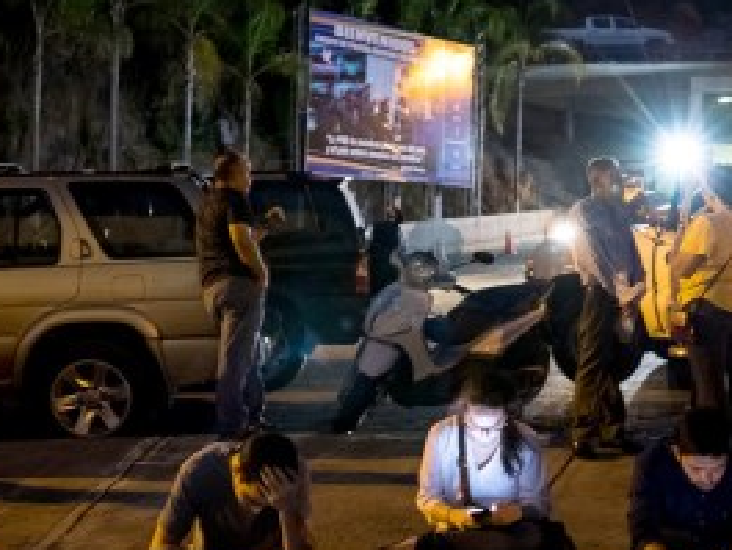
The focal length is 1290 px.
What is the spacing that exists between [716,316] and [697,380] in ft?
1.27

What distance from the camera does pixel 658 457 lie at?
4877mm

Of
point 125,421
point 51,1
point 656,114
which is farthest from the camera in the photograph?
point 656,114

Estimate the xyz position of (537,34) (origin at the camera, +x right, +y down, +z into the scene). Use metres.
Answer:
(5.36, -7.53, 39.85)

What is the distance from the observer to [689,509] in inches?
190

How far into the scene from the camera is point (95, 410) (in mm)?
8917

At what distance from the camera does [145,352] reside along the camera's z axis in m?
8.84

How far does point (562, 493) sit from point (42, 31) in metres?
21.3

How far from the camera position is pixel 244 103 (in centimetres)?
3260

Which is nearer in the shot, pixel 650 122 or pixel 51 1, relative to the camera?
pixel 51 1

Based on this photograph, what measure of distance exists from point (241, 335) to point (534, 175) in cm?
3605

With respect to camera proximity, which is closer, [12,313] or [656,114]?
[12,313]

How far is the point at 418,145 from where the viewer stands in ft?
78.9

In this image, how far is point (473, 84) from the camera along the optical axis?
26140 mm

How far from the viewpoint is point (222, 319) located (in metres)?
7.96

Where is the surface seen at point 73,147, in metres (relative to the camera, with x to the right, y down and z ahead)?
(-6.41, -2.81, 29.05)

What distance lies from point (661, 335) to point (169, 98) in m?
22.5

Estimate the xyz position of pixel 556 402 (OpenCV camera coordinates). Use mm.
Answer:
(1573, 1048, 10541)

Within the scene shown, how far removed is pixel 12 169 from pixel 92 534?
3.63 m

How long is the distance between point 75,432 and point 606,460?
3547 millimetres

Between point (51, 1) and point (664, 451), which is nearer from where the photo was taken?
point (664, 451)

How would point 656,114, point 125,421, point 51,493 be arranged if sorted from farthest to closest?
point 656,114
point 125,421
point 51,493

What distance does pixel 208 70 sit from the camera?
91.1 feet
